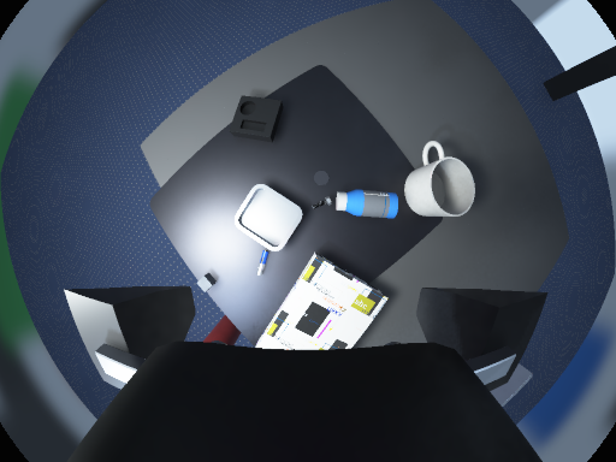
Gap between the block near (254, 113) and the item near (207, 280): 25.4 centimetres
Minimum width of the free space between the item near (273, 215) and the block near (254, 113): 7.8 centimetres
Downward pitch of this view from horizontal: 86 degrees
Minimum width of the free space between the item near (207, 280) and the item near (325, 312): 12.3 centimetres
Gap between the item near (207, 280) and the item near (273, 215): 10.8 centimetres
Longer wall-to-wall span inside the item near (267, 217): 8.1 centimetres
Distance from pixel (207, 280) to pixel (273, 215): 16.5 centimetres
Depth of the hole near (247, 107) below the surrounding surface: 1.3 centimetres
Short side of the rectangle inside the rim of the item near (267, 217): 7.0 centimetres
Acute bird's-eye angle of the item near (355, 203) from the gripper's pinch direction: 3 degrees
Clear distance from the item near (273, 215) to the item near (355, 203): 5.5 centimetres
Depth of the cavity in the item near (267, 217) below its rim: 1.8 centimetres
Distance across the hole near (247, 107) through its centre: 2.9 centimetres
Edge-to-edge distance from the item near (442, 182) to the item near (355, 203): 3.0 centimetres
